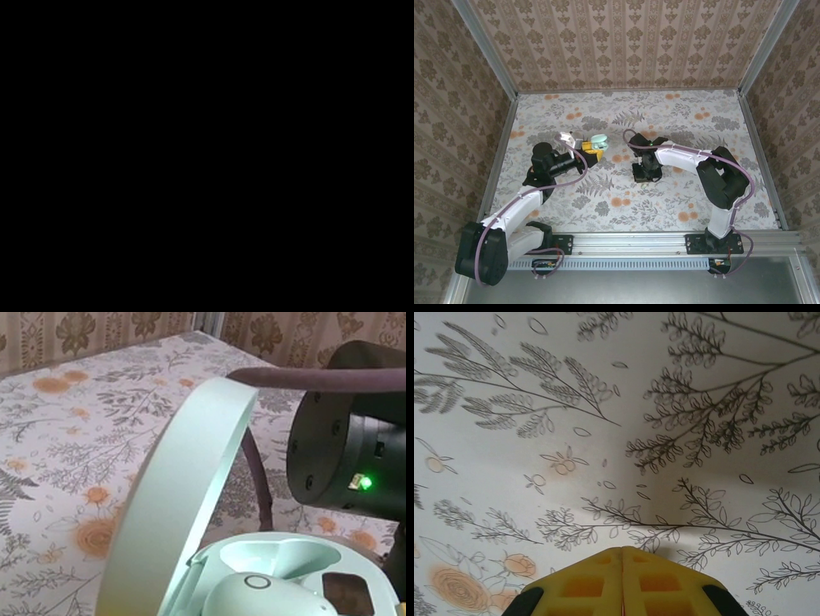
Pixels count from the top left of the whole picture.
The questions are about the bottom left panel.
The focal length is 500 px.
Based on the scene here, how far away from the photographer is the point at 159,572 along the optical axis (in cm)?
6.6

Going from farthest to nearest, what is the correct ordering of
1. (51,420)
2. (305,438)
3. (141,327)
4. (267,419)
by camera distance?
(141,327) → (267,419) → (51,420) → (305,438)

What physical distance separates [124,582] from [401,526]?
212mm

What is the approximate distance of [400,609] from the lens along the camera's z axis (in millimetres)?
80

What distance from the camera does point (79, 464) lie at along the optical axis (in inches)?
19.71

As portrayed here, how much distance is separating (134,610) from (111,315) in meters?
0.741

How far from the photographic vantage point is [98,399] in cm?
61.3

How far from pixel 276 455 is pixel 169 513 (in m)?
0.524

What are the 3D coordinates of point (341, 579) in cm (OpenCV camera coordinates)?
(2.6, 2.1, 8.9)

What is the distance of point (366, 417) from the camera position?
0.594 feet

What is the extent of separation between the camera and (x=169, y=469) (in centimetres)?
6.4

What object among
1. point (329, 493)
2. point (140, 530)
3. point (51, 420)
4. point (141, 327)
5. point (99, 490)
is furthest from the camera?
point (141, 327)

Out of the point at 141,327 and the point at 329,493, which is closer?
the point at 329,493

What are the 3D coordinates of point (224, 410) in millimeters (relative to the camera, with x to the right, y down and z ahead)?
(3, -8, 73)

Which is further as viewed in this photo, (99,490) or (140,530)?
(99,490)

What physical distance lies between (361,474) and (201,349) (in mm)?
652

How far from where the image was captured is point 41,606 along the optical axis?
360 millimetres

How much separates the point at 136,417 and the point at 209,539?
0.211 meters

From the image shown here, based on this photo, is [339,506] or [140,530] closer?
[140,530]

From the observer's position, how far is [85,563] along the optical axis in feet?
1.304

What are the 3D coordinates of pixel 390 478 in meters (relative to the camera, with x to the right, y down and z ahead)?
(0.073, 0.006, 0.187)

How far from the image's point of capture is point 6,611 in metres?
0.353
